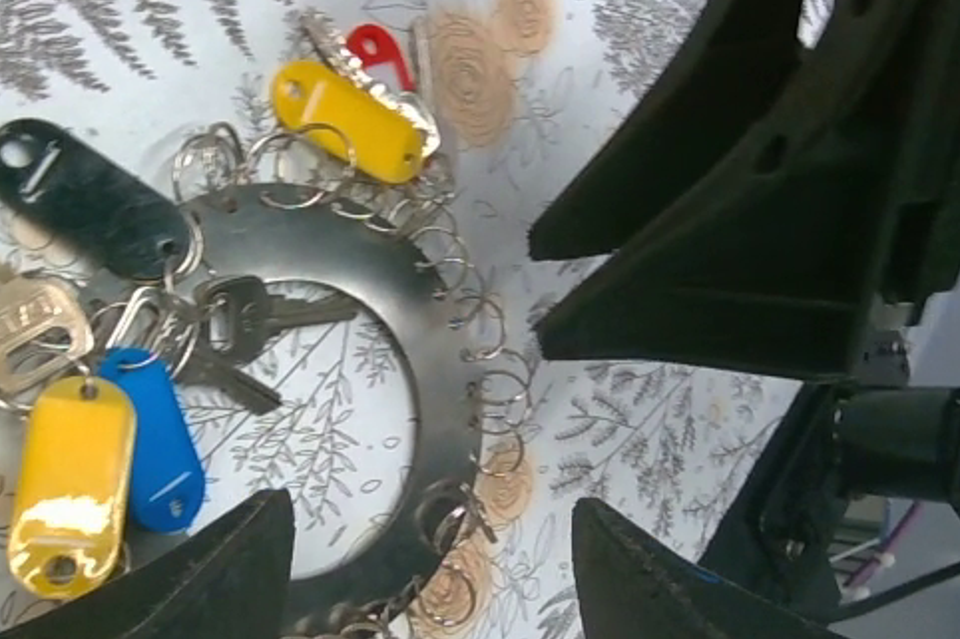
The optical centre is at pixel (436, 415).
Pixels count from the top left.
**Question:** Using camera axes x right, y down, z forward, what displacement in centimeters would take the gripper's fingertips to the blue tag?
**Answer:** [-6.6, -0.3, 4.5]

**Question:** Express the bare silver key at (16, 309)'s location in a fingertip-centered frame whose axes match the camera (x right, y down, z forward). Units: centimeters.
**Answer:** [-9.4, -4.2, 2.6]

